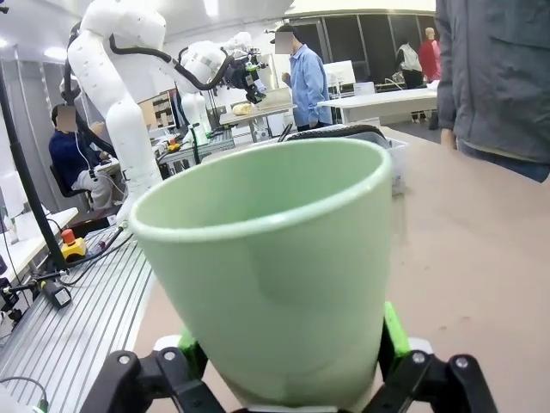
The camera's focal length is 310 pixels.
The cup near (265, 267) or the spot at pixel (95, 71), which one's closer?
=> The cup near (265, 267)
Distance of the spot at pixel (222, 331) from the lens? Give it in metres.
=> Around 0.077 m
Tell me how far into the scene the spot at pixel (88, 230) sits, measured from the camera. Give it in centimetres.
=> Around 202.7 cm
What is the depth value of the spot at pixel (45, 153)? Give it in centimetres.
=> Around 316.3 cm
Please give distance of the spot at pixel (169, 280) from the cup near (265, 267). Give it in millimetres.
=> Around 27 mm
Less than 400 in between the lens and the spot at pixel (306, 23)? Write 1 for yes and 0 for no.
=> 1
